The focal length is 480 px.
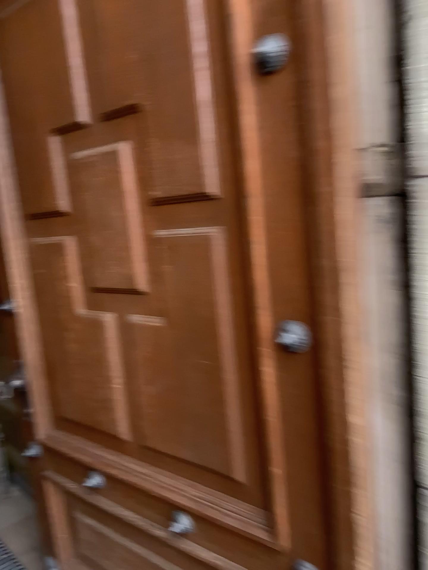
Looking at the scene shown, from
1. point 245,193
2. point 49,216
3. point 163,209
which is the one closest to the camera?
point 245,193

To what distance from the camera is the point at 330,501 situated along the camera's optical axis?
933 mm

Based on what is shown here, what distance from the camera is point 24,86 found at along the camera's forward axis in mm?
1354

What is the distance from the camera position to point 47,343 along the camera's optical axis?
156cm

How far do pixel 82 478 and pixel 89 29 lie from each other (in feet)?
4.33

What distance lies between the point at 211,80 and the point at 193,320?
52 centimetres

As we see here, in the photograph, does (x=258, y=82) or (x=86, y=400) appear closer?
(x=258, y=82)

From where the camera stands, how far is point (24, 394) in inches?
65.5

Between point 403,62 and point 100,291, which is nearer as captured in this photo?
point 403,62

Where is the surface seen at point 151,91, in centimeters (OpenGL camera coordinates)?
(-14, 43, -106)

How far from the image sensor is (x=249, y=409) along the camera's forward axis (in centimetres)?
105

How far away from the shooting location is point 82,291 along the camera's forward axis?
138 cm

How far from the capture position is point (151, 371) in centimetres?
124

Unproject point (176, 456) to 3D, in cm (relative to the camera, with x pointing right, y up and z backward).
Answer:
(-10, -45, -124)

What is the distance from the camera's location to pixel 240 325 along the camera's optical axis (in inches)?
40.5

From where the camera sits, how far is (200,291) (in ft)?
3.52

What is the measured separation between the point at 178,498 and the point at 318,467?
0.44 m

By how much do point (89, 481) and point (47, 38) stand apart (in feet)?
4.29

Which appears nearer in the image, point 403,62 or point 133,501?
point 403,62

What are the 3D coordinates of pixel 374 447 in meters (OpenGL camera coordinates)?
(0.29, -0.30, -0.88)

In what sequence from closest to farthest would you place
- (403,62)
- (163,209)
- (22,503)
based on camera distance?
(403,62), (163,209), (22,503)

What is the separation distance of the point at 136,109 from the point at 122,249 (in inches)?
13.5

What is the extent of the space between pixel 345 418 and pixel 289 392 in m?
0.14
